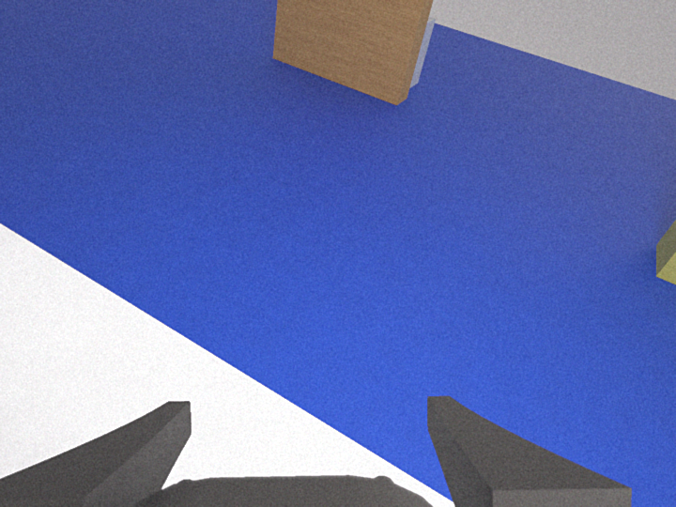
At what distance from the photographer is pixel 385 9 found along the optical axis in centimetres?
247.5

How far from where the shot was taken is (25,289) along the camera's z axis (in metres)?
0.481

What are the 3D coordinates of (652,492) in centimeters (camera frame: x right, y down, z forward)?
(75.3, 57.3, 115.6)

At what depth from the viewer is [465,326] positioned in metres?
1.475

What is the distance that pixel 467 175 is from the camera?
2225 millimetres

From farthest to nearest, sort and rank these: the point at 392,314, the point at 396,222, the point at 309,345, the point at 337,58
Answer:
the point at 337,58
the point at 396,222
the point at 392,314
the point at 309,345

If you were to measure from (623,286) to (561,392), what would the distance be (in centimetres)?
66.0

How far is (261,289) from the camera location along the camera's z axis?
1.448m

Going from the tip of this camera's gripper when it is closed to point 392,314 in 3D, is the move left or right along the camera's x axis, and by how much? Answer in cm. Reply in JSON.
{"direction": "right", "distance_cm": 17.6}

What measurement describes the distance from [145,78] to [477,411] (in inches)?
86.60

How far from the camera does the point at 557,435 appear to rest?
123.3 centimetres

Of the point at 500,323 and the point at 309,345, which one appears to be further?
the point at 500,323

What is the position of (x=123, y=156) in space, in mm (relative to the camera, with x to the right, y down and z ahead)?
(-830, -376, 1865)

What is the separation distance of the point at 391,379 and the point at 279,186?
0.932 m

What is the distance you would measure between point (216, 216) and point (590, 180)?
1.841 m

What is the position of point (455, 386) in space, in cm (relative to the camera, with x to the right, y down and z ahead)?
(31.7, 35.7, 129.6)

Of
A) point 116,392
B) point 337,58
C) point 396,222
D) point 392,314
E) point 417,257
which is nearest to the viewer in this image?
point 116,392

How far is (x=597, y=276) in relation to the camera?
1791 millimetres

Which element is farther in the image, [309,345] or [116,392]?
[309,345]

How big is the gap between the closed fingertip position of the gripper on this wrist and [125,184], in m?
1.771

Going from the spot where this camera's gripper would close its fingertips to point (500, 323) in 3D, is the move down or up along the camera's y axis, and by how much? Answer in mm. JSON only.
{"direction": "down", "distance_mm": 167}

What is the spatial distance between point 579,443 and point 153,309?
1.172 m

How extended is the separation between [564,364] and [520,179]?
1109mm

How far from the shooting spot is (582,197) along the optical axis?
2248 mm

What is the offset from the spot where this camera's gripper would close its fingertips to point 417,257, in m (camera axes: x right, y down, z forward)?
(0.288, -0.037, 1.538)

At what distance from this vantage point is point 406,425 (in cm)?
118.0

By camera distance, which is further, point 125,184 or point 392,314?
point 125,184
